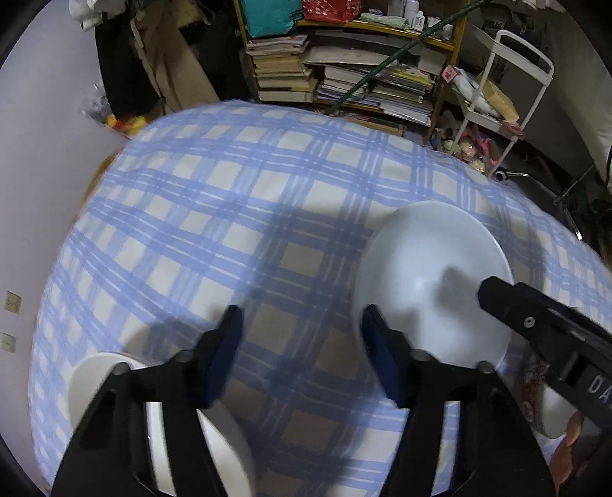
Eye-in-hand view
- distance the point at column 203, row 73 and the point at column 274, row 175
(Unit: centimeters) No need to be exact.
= 75
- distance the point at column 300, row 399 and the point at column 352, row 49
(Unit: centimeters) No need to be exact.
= 90
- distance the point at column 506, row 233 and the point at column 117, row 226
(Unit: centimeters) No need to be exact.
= 39
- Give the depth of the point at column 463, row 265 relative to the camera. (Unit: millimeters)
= 135
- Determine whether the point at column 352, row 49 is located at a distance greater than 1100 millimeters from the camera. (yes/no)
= no
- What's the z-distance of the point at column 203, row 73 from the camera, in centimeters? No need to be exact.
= 60
